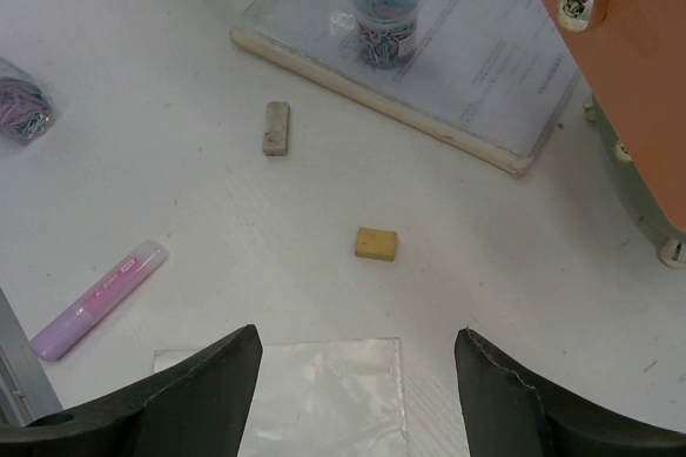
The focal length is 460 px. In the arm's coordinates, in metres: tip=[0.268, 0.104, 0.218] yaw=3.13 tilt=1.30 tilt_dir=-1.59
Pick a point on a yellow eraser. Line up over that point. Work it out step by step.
Yellow eraser: pixel (374, 243)
Spot straight below the gripper: (365, 421)
Error right in the image ≈ 0.006 m
Error up in the image ≈ 0.138 m
Image right, in the arm's axes = (cos(yaw), sin(yaw)) = (cos(3.13), sin(3.13)) = (-1.000, 0.012)
Image up, in the arm's axes = (-sin(yaw), cos(yaw)) = (-0.012, -1.000)
Move = error right * image right + error up * image up = 0.006 * (-1.000, 0.012) + 0.138 * (-0.012, -1.000) = (-0.008, -0.138) m
Target = tip + move = (0.268, 0.104) + (-0.008, -0.138) = (0.260, -0.034) m
Distance to move = sqrt((-0.008)^2 + (-0.138)^2) = 0.138 m
Lined up before moving (within 0.02 m)? 0.138 >= 0.02, so no
